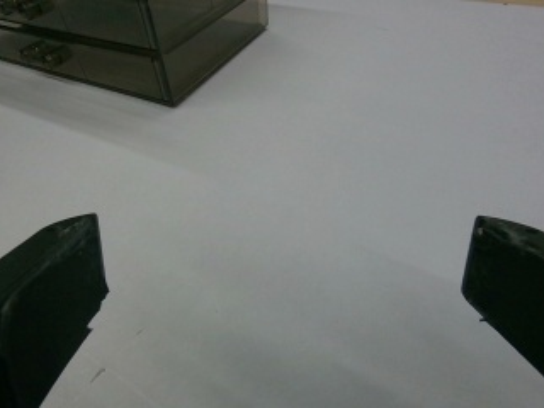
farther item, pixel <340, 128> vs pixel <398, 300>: Pixel <340, 128>
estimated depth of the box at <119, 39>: 21.6 centimeters
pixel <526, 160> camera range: 19.0 centimeters
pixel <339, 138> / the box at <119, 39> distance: 14.3 centimeters
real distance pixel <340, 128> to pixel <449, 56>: 11.3 centimeters
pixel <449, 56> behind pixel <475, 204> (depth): 9.1 centimeters
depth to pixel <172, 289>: 14.7 centimeters
